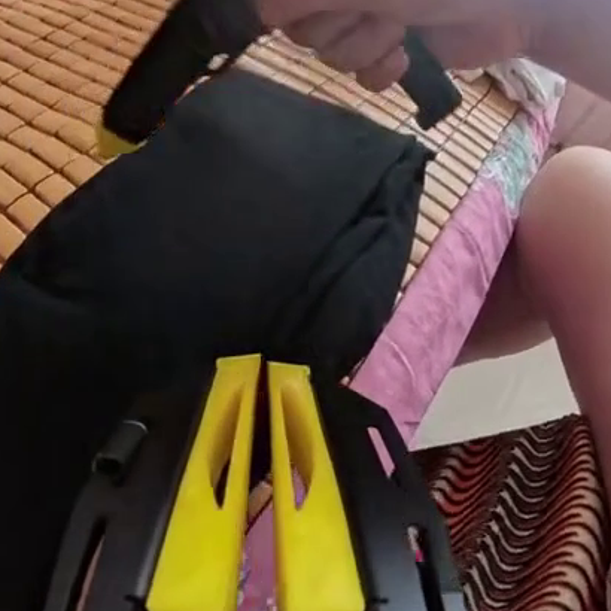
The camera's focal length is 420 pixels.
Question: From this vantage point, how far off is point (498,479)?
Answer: 301 millimeters

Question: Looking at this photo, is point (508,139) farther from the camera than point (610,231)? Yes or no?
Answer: yes

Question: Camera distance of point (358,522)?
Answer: 72 millimeters

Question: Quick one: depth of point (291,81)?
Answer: 336 millimeters

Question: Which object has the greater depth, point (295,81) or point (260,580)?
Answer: point (295,81)

